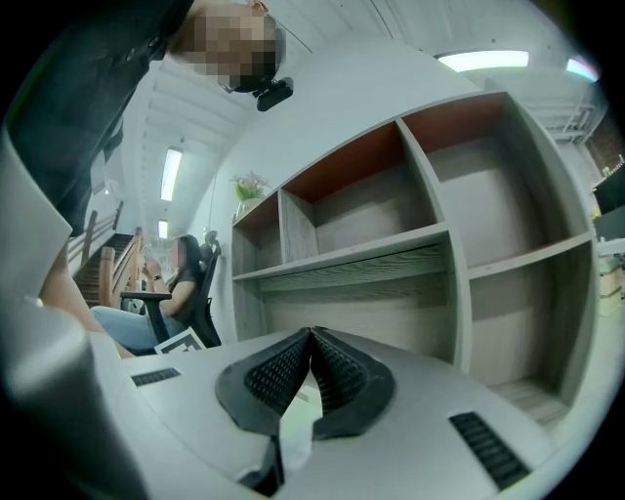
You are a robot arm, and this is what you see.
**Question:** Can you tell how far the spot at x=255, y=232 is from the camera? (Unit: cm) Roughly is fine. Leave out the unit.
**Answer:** 63

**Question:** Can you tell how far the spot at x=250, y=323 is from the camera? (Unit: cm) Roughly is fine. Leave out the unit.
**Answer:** 52

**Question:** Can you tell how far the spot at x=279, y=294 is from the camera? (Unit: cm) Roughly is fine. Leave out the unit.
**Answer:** 52

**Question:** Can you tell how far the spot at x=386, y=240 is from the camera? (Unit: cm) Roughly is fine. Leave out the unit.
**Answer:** 20

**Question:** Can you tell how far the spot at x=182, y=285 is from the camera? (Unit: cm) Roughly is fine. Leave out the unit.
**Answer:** 69

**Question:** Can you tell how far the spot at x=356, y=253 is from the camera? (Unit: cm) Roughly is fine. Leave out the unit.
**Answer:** 23

